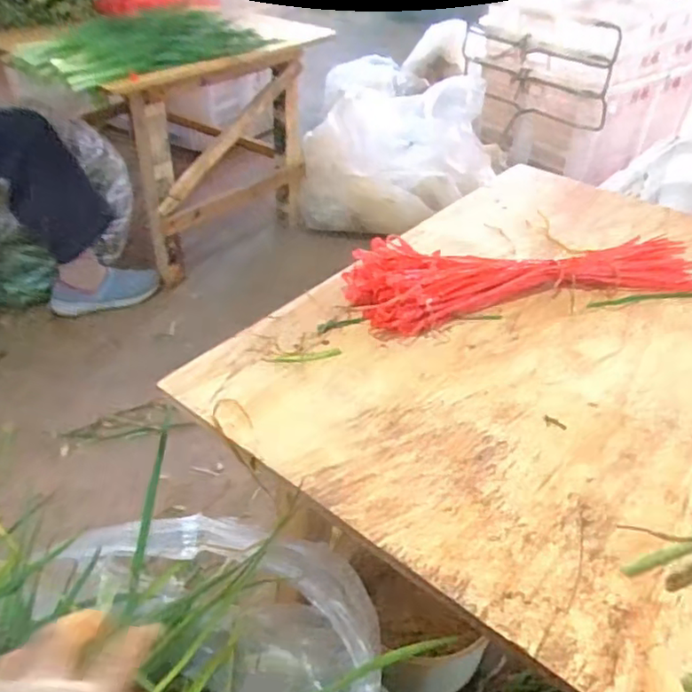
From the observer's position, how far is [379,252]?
0.61 metres

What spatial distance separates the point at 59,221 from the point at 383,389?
115.9 cm

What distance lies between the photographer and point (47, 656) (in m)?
0.28

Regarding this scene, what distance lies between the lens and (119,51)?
116.0 cm

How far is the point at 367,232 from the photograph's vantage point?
1.71 m

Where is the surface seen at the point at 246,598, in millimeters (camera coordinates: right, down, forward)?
(-74, 188, 472)

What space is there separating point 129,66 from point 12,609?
0.98 meters

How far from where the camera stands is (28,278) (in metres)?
1.47

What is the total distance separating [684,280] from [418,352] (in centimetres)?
30.3

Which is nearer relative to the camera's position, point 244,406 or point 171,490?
point 244,406

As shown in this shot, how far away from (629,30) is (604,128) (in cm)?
23.7

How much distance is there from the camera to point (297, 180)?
5.437ft

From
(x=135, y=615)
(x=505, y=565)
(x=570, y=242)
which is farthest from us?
(x=570, y=242)

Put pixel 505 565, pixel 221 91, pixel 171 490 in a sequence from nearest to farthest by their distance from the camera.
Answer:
1. pixel 505 565
2. pixel 171 490
3. pixel 221 91

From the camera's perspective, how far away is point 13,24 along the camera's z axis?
1.40m

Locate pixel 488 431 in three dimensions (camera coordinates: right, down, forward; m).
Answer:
(0.106, 0.064, 0.471)

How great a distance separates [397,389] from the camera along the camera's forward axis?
1.661 feet

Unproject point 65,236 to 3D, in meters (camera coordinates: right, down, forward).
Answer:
(-0.635, -0.248, 1.426)

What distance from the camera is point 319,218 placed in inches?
67.00

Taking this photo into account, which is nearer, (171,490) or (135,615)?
(135,615)

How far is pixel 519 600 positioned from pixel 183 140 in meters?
1.93

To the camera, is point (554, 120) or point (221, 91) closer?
point (554, 120)

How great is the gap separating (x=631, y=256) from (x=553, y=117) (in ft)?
4.04
